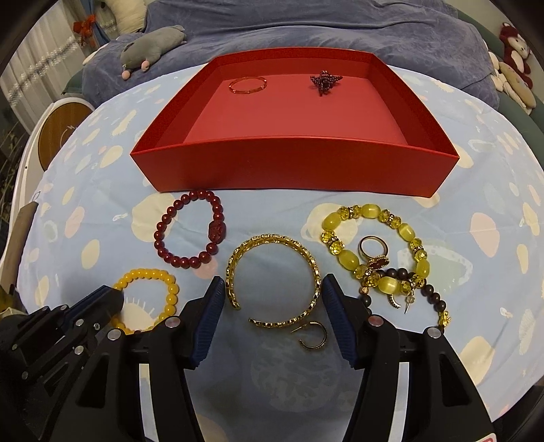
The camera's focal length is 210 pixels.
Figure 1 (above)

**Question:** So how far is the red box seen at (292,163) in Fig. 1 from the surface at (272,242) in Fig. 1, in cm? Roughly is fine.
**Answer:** About 5 centimeters, straight-line.

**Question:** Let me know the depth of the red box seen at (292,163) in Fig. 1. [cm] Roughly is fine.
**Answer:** 13 centimeters, roughly.

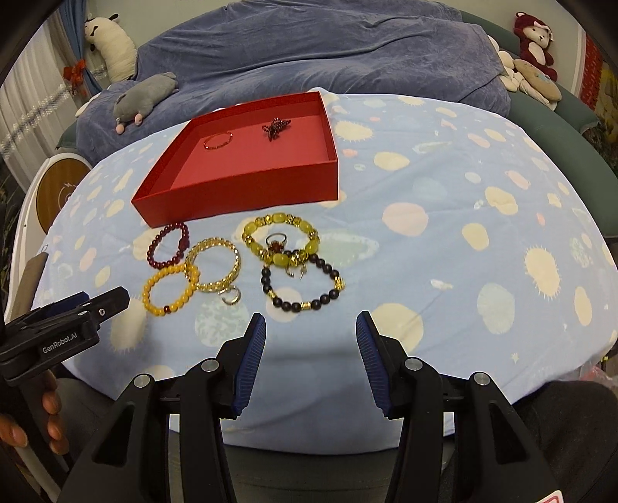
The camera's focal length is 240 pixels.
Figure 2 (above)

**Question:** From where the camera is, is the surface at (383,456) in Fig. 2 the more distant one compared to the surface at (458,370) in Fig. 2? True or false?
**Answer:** false

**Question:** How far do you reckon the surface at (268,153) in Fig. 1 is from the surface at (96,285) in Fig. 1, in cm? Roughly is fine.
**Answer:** It comes to 18 centimeters.

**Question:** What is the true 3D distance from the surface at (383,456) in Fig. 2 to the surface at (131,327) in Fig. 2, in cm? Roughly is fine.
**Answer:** They're about 25 centimeters apart.

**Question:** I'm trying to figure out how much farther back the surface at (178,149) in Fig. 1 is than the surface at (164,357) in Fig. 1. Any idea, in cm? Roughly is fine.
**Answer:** 7 centimeters farther.

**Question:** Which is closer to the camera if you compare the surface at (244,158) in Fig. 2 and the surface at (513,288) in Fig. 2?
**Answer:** The surface at (513,288) in Fig. 2, I think.

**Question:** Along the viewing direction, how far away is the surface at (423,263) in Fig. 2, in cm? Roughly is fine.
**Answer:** The depth is 19 centimeters.

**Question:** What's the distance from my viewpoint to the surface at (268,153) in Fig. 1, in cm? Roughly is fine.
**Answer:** About 12 centimeters.

